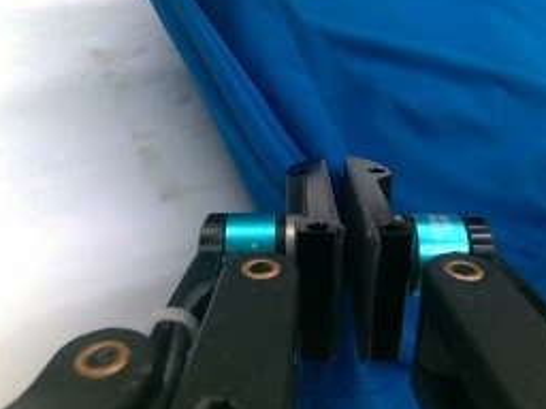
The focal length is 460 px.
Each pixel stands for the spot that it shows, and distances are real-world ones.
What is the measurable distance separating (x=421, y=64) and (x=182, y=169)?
13.4 centimetres

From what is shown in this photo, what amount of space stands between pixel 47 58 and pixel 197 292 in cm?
13.9

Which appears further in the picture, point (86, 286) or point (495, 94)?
point (495, 94)

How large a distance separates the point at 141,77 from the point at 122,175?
0.047 m

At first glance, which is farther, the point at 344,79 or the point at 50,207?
the point at 344,79

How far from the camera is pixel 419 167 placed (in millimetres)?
186

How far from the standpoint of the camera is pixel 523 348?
0.057 metres

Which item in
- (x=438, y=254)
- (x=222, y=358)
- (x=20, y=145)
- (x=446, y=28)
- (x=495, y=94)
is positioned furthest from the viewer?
(x=446, y=28)

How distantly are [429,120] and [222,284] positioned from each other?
162mm

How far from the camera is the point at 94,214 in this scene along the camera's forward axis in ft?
0.482

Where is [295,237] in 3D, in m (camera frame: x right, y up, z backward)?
(0.004, -0.006, -0.085)

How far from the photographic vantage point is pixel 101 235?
0.144m

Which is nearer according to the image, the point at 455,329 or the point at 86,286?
the point at 455,329

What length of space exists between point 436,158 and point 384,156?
0.076 ft

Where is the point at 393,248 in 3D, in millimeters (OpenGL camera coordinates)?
(21, -8, -82)

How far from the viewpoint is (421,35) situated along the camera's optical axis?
0.237m

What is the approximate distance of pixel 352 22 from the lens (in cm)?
22.9

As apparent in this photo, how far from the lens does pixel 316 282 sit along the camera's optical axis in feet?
0.282

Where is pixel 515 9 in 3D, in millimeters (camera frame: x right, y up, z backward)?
(149, 120, -274)

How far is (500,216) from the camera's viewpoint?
18.3cm

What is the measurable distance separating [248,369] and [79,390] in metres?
0.020

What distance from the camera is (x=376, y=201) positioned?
0.092m

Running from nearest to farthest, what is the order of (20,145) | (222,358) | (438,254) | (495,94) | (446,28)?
(222,358), (438,254), (20,145), (495,94), (446,28)
